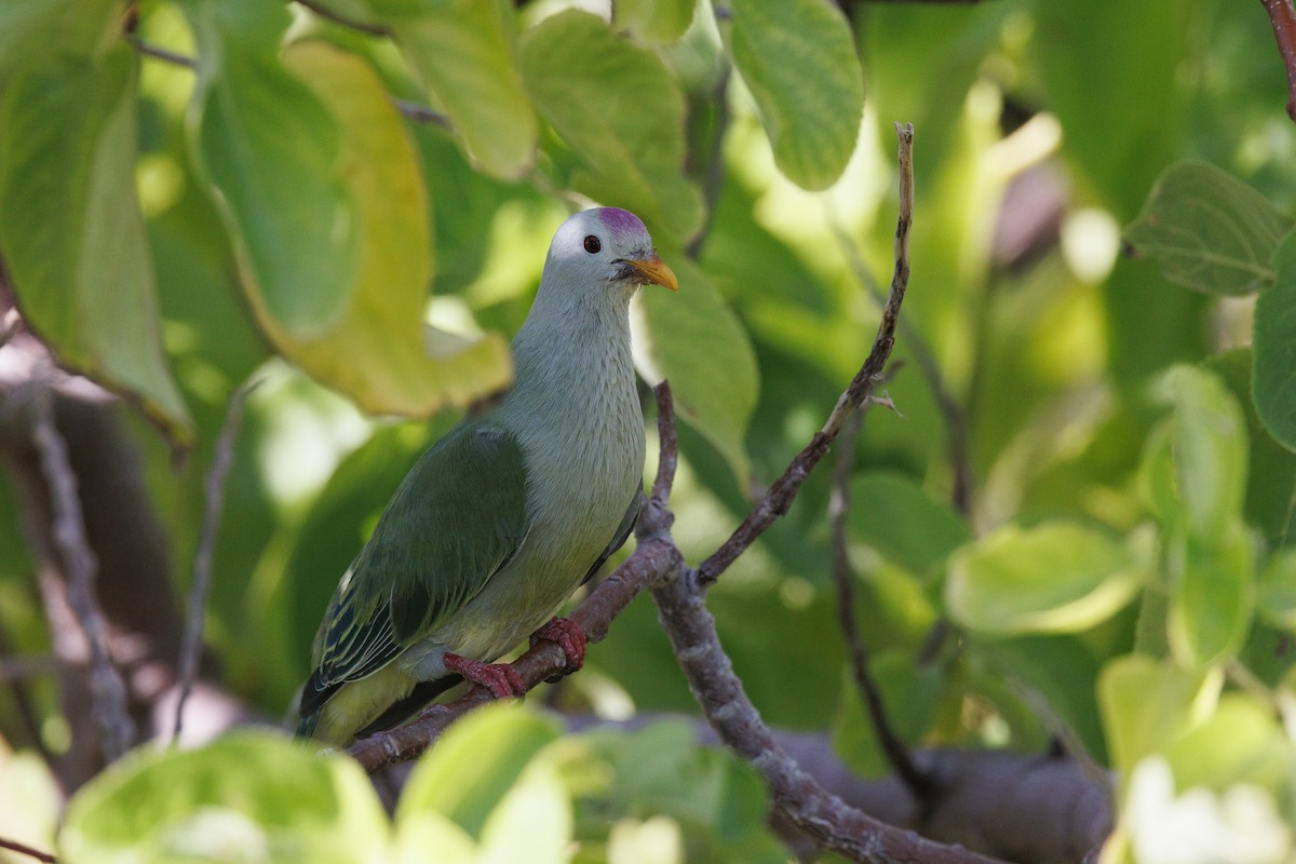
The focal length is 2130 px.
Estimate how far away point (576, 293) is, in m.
0.79
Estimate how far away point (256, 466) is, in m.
0.94
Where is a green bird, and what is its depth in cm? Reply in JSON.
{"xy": [499, 502], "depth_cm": 76.8}
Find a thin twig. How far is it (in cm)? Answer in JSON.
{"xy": [853, 391], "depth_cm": 62.8}
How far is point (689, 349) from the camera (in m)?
0.66
